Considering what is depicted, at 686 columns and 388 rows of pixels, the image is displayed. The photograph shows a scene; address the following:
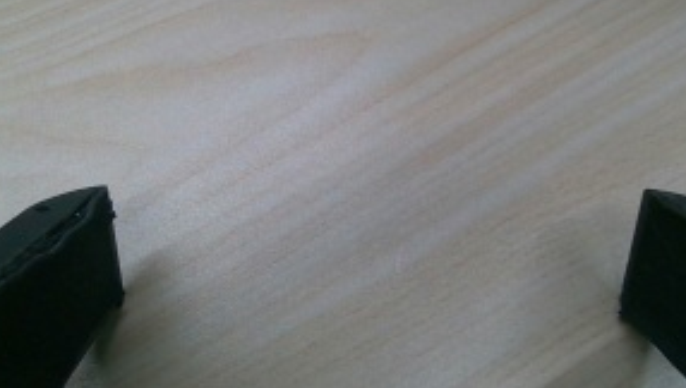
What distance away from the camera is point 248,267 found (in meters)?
0.10

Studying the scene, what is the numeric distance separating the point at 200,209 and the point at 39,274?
4.3 centimetres

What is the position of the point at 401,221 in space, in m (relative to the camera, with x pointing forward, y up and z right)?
(0.106, -0.006, 0.012)

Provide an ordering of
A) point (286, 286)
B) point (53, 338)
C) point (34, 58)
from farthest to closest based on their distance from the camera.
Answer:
point (34, 58) → point (286, 286) → point (53, 338)

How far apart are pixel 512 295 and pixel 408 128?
4.1cm

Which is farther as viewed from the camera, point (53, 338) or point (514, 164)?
point (514, 164)

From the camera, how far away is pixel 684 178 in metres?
0.11

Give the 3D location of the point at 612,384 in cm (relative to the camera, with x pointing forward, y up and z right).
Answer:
(9.5, -3.4, 4.8)

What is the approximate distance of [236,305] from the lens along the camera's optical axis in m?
0.10

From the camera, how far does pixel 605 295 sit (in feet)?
0.33

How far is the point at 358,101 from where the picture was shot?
11.8 centimetres

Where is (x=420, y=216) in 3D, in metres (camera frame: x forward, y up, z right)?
(0.107, -0.005, 0.016)

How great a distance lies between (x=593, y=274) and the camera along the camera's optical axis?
4.05 inches

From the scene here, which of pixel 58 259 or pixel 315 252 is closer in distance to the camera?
pixel 58 259

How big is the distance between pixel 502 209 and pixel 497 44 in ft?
0.14

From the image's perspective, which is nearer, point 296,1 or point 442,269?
point 442,269

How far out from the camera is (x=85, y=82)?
11.8 cm

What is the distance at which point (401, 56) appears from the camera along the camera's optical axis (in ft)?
0.41

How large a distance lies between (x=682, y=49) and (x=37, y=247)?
0.465ft

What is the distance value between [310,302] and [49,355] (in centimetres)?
4.6

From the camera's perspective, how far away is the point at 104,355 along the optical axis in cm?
9.4

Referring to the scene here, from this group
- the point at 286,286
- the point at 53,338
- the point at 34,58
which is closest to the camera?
the point at 53,338
